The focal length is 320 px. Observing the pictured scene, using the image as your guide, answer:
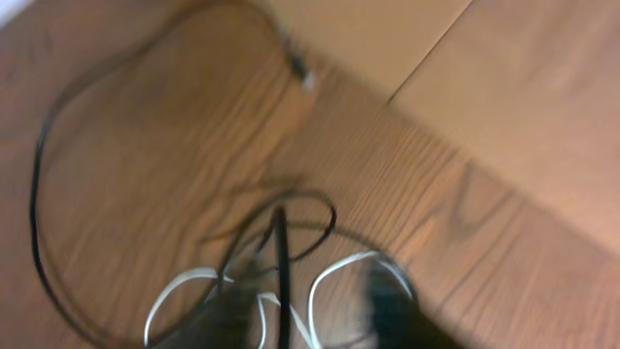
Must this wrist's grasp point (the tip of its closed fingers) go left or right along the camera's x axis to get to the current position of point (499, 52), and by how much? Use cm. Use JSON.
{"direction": "right", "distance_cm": 16.1}

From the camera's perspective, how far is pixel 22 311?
284 mm

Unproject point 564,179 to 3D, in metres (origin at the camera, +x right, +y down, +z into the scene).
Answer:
(0.282, 0.007, 0.341)

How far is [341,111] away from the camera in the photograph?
37.2 centimetres

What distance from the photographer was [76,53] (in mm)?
342

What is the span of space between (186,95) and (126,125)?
0.230ft

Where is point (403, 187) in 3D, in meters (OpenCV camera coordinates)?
(0.111, 0.017, 0.363)

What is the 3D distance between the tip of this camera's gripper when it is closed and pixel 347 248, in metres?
0.252

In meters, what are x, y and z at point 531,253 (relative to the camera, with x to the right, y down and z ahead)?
(0.264, 0.095, 0.367)

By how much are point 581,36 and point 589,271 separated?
0.304 m

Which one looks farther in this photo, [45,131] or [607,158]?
[45,131]

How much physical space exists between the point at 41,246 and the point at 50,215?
30 millimetres

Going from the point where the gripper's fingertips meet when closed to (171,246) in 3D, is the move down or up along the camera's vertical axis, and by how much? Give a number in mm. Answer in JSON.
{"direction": "down", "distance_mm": 39}

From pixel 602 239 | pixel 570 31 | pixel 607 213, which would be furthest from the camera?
pixel 602 239

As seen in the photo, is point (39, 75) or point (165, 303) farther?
point (39, 75)

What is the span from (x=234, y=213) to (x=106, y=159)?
144 millimetres

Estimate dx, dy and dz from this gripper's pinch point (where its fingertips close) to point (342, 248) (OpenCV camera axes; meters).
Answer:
(0.038, 0.046, 0.243)

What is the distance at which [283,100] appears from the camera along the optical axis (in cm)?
36.5

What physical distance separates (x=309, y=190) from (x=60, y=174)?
0.254 metres

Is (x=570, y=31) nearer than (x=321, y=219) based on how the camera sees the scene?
Yes

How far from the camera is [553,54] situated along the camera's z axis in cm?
23.6

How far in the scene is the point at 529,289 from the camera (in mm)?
357

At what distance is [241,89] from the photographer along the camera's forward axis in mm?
360

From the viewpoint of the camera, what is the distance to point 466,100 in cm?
32.4

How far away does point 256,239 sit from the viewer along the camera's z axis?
327 mm

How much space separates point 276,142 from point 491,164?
261mm

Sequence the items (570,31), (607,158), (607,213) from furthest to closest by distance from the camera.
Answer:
(607,213) → (607,158) → (570,31)
